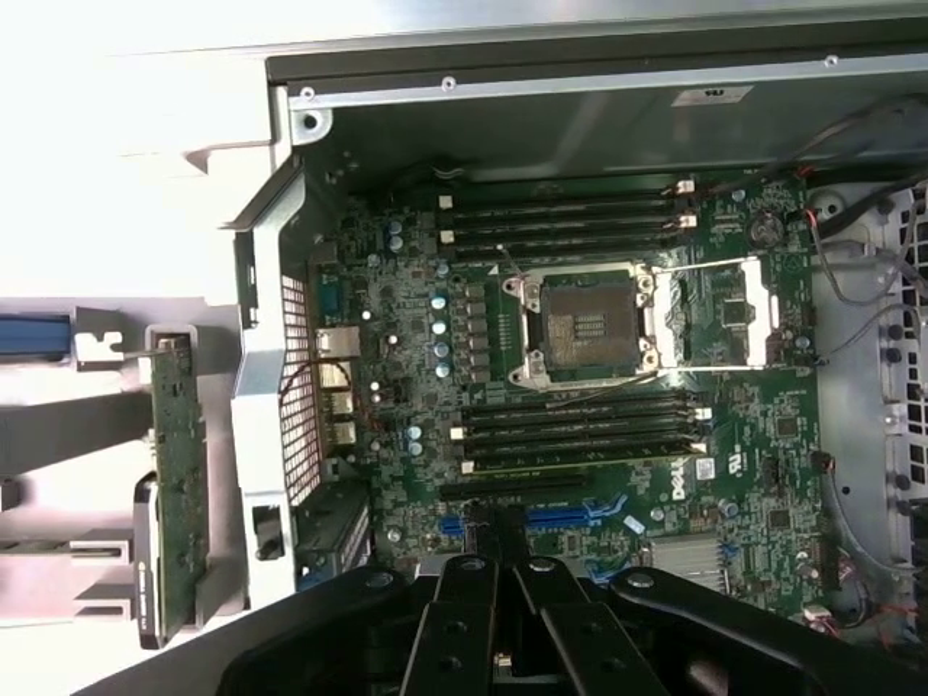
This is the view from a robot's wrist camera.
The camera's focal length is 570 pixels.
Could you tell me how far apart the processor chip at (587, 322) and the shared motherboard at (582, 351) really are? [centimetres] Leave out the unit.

1.8

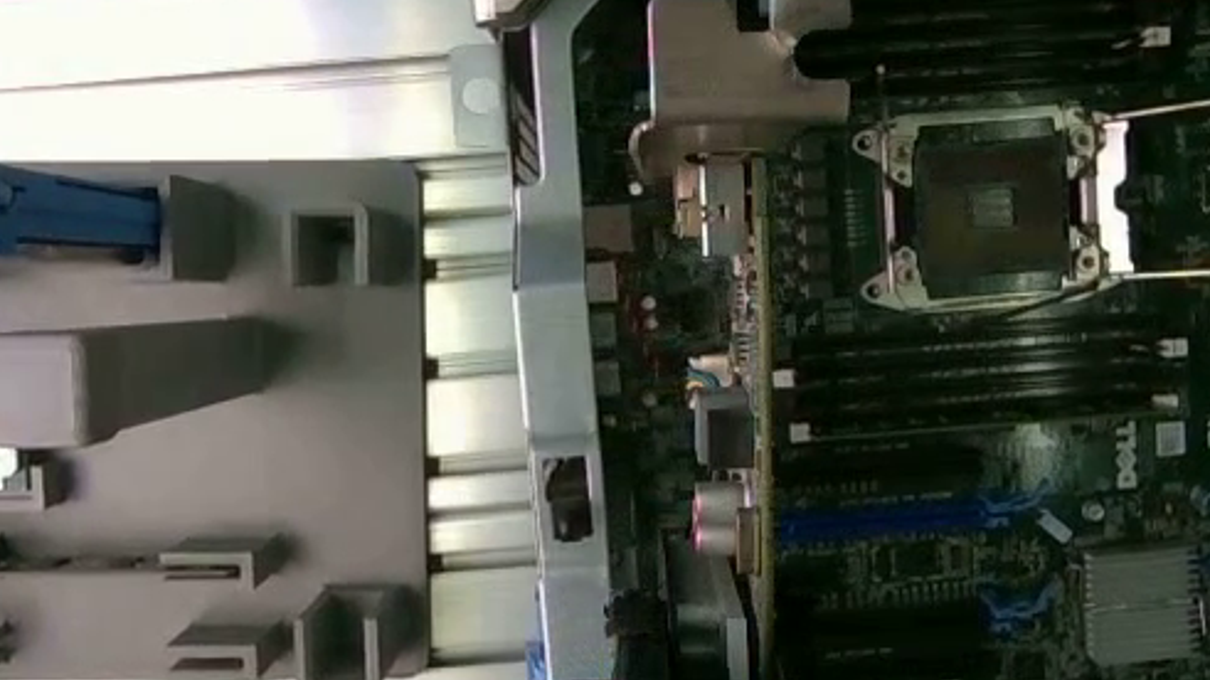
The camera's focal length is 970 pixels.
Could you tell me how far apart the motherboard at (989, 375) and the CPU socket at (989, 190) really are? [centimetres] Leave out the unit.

7.0

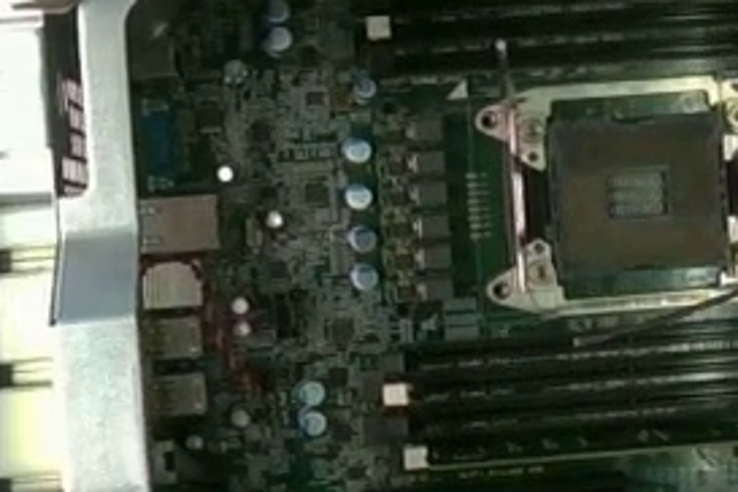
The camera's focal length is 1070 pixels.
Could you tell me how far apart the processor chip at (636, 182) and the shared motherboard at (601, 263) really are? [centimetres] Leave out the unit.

2.9

